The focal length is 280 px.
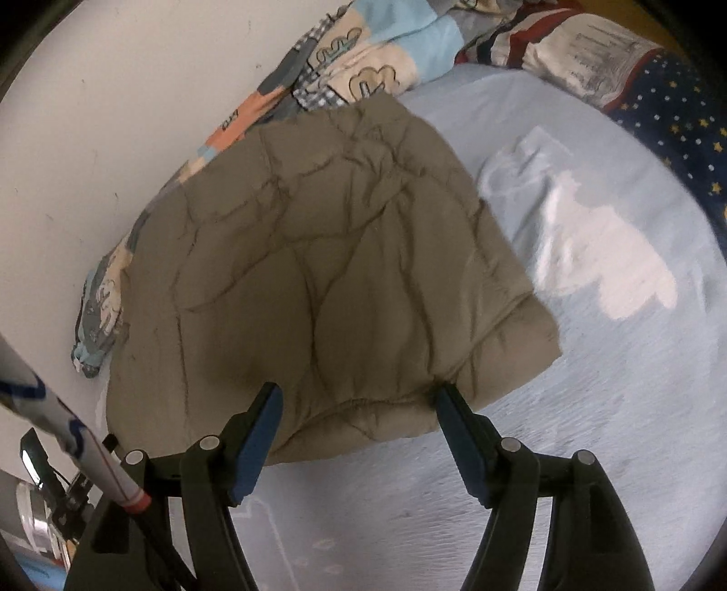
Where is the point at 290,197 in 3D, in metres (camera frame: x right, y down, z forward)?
(-0.050, -0.084, 0.187)

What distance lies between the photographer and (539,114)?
224 millimetres

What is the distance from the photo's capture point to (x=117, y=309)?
56.1 cm

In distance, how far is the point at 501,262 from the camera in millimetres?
121

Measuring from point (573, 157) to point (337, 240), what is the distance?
249mm

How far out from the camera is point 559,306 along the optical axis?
0.143m

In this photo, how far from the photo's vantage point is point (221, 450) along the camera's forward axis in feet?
0.227

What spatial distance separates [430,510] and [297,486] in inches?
4.09

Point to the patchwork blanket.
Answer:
(363, 49)

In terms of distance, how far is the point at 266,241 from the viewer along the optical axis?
177 mm

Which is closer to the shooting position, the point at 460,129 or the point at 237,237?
the point at 237,237

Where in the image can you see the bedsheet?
(613, 363)

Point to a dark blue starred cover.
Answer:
(682,118)

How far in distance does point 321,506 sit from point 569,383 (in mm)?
186

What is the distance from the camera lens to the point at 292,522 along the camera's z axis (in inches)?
6.74

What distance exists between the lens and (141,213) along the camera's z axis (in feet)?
1.560

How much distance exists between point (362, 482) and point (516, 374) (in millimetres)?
125

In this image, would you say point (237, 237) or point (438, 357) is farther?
point (237, 237)

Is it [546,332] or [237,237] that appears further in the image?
[237,237]

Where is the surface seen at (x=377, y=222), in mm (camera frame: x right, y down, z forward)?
(11, -52, 153)
